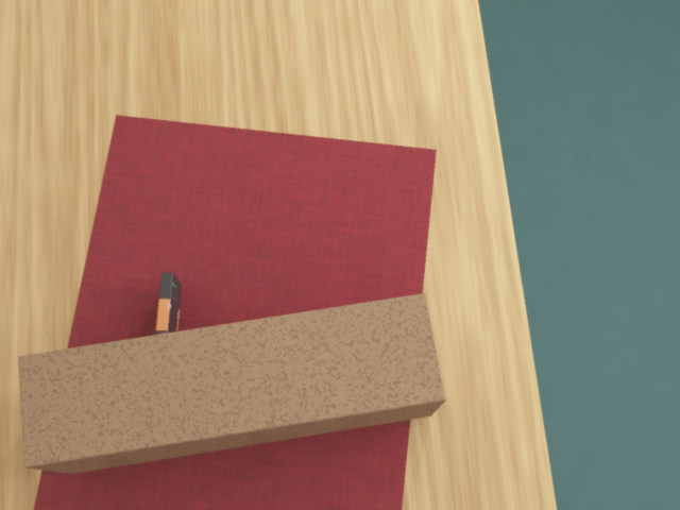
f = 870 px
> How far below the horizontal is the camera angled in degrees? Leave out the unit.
74
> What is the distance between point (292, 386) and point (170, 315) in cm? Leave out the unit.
13
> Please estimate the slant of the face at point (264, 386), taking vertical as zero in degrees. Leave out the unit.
90
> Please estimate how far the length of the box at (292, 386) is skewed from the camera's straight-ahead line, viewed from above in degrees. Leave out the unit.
82
